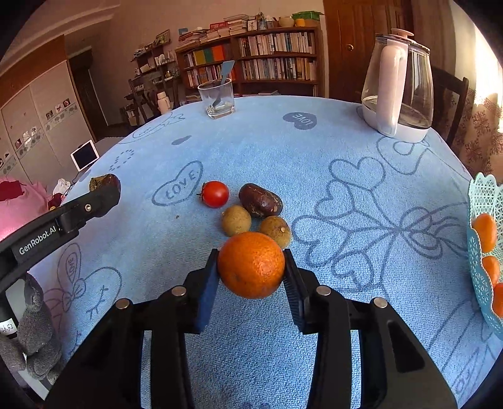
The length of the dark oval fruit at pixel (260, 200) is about 4.0 centimeters.
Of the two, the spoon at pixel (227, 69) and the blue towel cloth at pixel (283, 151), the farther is the spoon.
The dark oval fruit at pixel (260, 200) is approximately 2.6 centimeters in width.
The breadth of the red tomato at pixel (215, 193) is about 2.8 centimeters.
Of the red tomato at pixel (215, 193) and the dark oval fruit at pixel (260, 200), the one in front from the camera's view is the dark oval fruit.
